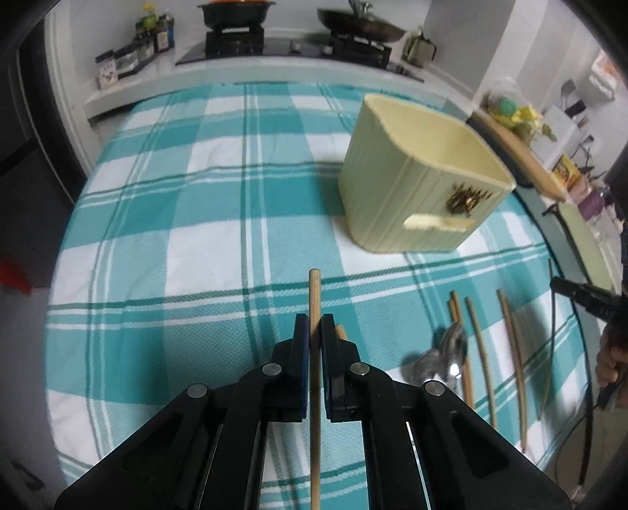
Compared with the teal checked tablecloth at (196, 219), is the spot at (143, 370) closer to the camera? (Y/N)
Y

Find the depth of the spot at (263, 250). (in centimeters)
about 23.1 centimeters

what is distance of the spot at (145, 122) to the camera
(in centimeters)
about 32.8 centimeters

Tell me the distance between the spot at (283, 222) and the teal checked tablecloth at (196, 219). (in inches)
about 3.7 inches

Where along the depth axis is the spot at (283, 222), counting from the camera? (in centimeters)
about 25.2 centimeters

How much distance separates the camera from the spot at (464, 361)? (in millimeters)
about 190 millimeters

